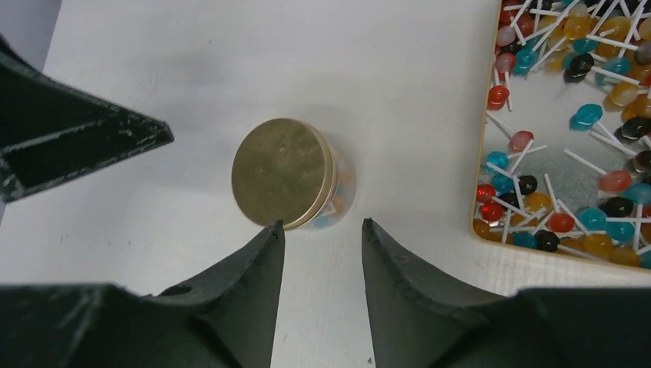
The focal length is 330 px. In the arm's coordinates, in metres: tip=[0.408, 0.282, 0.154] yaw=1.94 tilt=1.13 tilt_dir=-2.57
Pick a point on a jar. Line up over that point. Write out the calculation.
Jar: pixel (292, 175)
Spot straight below the gripper: (391, 240)
Error right in the picture ≈ -0.053 m
Error up in the picture ≈ 0.043 m
Picture right, in the arm's axes = (cos(yaw), sin(yaw)) = (cos(1.94), sin(1.94)) = (-0.361, 0.933)
Picture up, in the arm's axes = (-sin(yaw), cos(yaw)) = (-0.933, -0.361)
Move = error right * picture right + error up * picture up = -0.053 * (-0.361, 0.933) + 0.043 * (-0.933, -0.361) = (-0.021, -0.065) m
New position = tip + move = (0.408, 0.282) + (-0.021, -0.065) = (0.387, 0.217) m
Distance to move = sqrt((-0.021)^2 + (-0.065)^2) = 0.068 m
Lined up already (within 0.02 m)? 0.068 >= 0.02, so no
